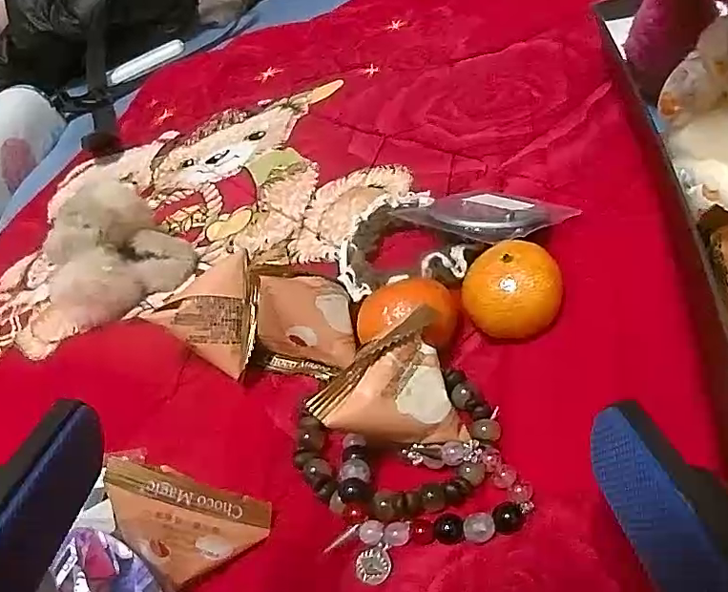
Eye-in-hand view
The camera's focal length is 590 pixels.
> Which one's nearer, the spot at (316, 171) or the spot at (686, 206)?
spot at (686, 206)
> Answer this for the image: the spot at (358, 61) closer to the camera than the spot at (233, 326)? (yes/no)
no
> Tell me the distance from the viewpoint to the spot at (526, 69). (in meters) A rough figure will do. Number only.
0.38
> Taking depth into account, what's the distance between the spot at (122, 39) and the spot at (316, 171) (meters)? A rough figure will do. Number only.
0.66
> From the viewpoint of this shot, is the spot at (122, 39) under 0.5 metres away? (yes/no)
no
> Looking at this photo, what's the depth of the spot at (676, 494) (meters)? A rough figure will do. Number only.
0.08
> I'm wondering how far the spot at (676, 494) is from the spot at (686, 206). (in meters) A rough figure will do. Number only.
0.14
